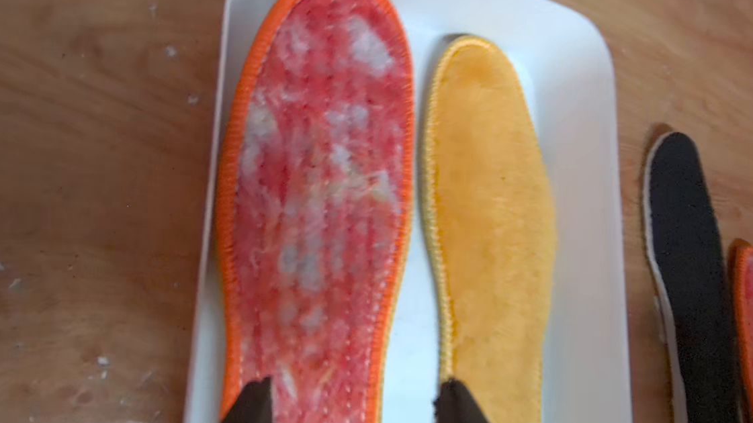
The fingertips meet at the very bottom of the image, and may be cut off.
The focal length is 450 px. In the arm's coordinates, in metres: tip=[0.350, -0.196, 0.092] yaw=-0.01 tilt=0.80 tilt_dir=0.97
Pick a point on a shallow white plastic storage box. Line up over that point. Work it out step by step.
Shallow white plastic storage box: at (596, 91)
Where the gripper would land: (259, 344)
Gap right in the image ~ 0.161 m
Gap up in the image ~ 0.096 m
Image right, in the arm's axes = (cos(yaw), sin(yaw)) = (cos(-0.01), sin(-0.01)) = (1.000, -0.010)
Image up, in the arm's axes = (-sin(yaw), cos(yaw)) = (0.010, 1.000)
Move = gap right * image right + gap up * image up = 0.161 * (1.000, -0.010) + 0.096 * (0.010, 1.000) = (0.162, 0.094) m
Goal = tip + move = (0.350, -0.196) + (0.162, 0.094) = (0.512, -0.102) m
Distance to move = sqrt(0.162**2 + 0.094**2) = 0.187 m
Already lined up (within 0.02 m)? 0.187 >= 0.02, so no
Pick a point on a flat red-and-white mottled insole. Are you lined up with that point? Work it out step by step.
Flat red-and-white mottled insole: at (325, 174)
Where the gripper would land: (259, 344)
Gap right in the image ~ 0.022 m
Gap up in the image ~ 0.052 m
Image right, in the arm's axes = (cos(yaw), sin(yaw)) = (cos(-0.01), sin(-0.01)) = (1.000, -0.010)
Image up, in the arm's axes = (-sin(yaw), cos(yaw)) = (0.010, 1.000)
Move = gap right * image right + gap up * image up = 0.022 * (1.000, -0.010) + 0.052 * (0.010, 1.000) = (0.023, 0.052) m
Goal = tip + move = (0.350, -0.196) + (0.023, 0.052) = (0.373, -0.144) m
Distance to move = sqrt(0.023**2 + 0.052**2) = 0.057 m
Lined up (within 0.02 m)? 0.057 >= 0.02, so no
